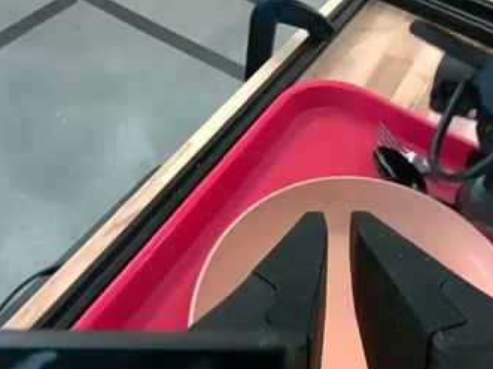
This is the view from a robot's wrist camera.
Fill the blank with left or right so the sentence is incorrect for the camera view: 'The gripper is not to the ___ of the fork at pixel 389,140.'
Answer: left
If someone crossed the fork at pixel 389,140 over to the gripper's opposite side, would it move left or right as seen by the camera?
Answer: left
